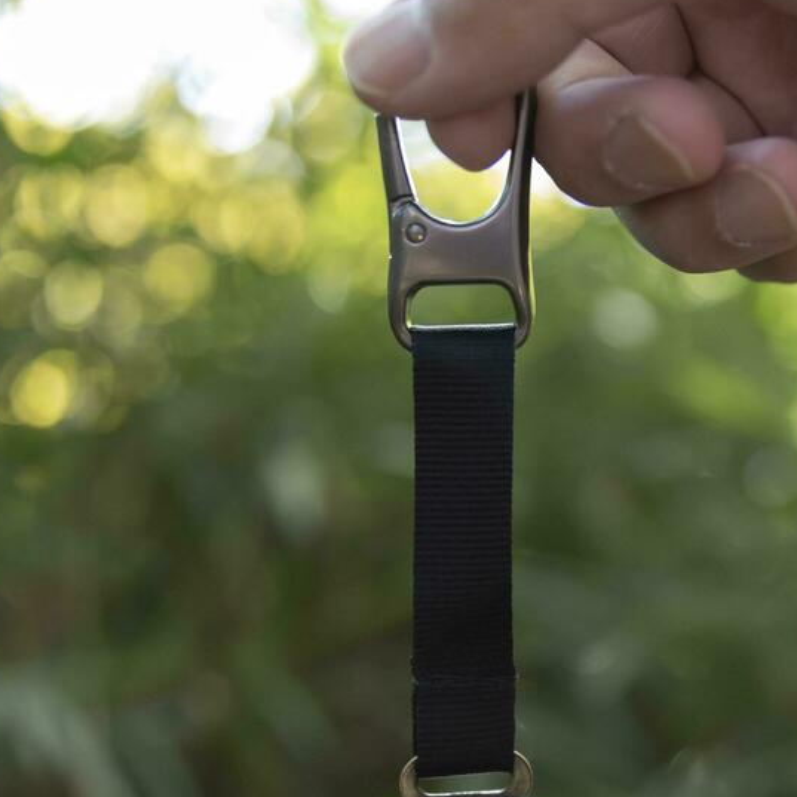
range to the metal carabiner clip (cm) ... 38.1
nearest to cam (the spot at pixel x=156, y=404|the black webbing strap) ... black webbing strap
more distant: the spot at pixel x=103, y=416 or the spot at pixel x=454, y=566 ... spot at pixel x=103, y=416
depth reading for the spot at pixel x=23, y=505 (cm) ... 81.5
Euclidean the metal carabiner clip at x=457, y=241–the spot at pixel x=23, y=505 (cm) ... 46.8
